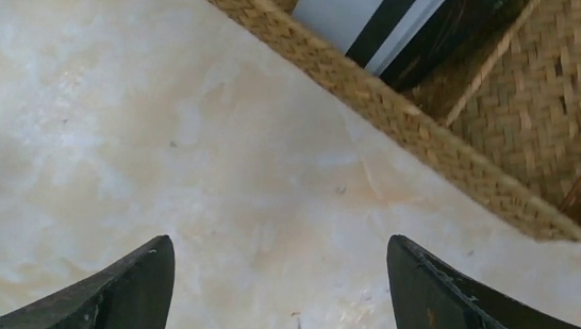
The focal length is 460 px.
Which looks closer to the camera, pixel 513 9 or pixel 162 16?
pixel 513 9

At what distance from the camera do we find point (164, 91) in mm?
271

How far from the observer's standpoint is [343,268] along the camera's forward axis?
0.891ft

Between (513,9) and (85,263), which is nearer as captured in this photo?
(513,9)

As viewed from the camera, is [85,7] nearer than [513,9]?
No

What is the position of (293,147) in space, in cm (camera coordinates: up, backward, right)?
(1.0, -27.2, 0.2)

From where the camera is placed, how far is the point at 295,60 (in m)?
0.262

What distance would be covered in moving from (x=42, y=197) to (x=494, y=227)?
26.9 cm

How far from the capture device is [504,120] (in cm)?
27.7

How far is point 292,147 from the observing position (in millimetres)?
272

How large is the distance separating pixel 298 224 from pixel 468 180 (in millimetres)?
98

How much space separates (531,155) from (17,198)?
0.307 meters

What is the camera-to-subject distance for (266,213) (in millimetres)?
271

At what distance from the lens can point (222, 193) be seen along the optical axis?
271 millimetres

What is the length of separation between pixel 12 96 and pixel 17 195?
2.28 inches

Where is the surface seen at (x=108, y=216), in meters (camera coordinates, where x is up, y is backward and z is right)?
(-0.031, -0.269, -0.107)

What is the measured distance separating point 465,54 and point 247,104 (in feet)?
0.430

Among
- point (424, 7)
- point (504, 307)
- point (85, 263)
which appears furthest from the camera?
point (85, 263)

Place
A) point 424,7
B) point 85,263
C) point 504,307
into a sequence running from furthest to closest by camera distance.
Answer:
point 85,263 → point 424,7 → point 504,307

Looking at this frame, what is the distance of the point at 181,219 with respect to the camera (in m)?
0.270

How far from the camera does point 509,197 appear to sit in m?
0.230

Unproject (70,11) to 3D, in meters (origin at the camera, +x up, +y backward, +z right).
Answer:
(0.089, -0.271, -0.128)

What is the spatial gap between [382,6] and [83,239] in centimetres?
21.1
